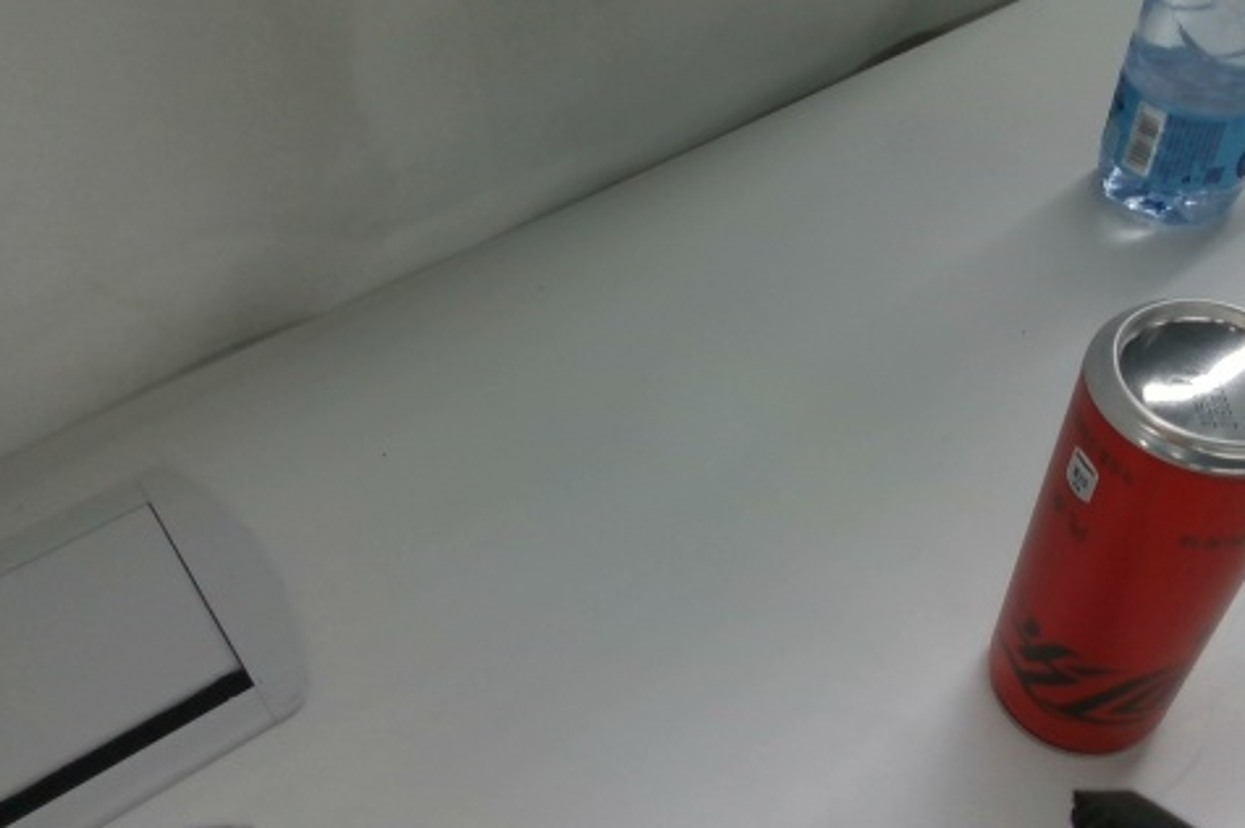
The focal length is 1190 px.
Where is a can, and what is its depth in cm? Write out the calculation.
Position in the image: (1199, 420)
Endpoints: (1050, 468), (1242, 581)
Apparent size = √((1242 − 1050)² + (581 − 468)²) = 223 px
Physical size ≈ 5.3 cm
Depth = focal length × physical size ÷ apparent size = 1190 × 5.3 ÷ 223 = 28.3 cm
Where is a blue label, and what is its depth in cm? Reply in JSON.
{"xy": [1183, 148], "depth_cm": 47.9}
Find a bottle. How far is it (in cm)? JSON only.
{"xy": [1212, 51], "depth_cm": 45.0}
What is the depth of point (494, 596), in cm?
41.6
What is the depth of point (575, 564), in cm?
42.2
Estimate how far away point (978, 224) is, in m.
0.512
